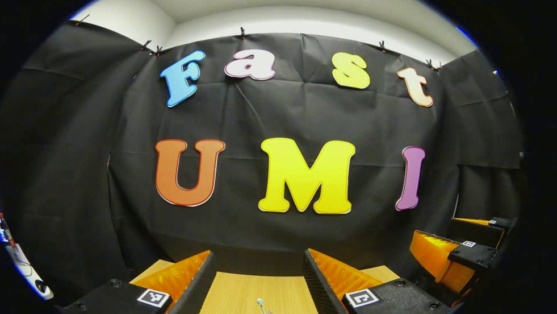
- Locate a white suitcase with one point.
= No white suitcase in view.
- Find the wooden desktop. Give the pixel, then the depth in meters.
= (225, 311), 0.314 m
